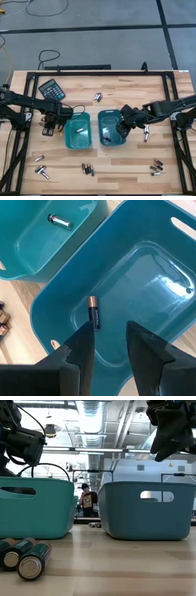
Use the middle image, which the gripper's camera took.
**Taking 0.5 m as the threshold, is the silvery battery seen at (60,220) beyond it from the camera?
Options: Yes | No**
No

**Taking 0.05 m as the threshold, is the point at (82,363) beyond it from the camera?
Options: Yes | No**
Yes

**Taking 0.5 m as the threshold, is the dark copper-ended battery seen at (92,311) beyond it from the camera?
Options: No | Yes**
No

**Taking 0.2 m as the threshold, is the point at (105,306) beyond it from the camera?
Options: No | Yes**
Yes

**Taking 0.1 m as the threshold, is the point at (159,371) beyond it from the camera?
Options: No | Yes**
No

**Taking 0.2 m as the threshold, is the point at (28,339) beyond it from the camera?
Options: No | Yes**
Yes

